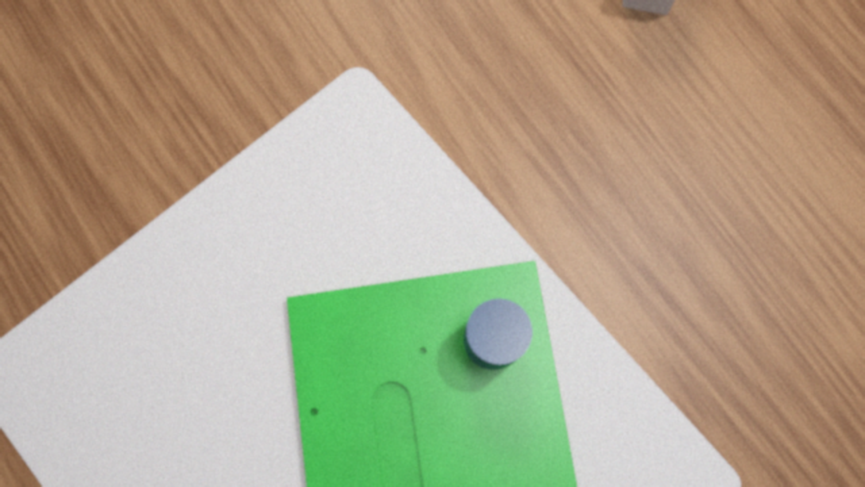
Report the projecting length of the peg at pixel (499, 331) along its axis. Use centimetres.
4.3
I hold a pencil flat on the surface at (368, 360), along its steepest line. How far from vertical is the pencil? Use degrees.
90
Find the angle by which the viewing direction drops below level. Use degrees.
76
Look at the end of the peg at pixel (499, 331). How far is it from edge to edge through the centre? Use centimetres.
3.5
